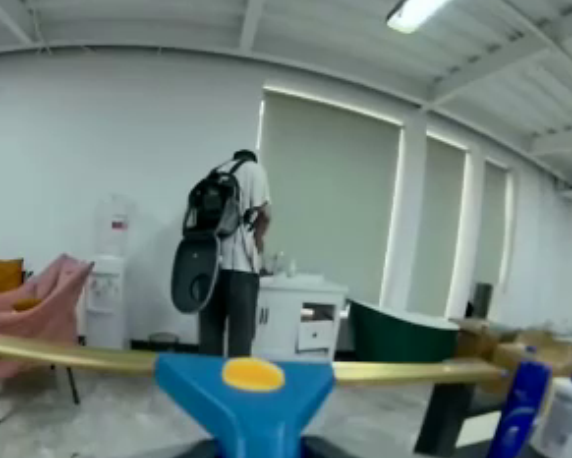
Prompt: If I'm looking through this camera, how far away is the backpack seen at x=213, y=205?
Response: 166 cm

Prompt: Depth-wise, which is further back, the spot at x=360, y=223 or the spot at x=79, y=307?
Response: The spot at x=360, y=223

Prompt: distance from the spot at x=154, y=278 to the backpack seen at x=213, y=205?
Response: 108 cm

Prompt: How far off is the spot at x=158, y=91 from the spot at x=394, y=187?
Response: 247 cm

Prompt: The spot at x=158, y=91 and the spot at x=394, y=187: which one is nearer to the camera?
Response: The spot at x=158, y=91

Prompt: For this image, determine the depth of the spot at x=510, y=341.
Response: 246 cm

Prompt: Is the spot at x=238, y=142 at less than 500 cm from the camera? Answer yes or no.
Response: Yes

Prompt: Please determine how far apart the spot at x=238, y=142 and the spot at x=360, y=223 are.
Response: 142 cm

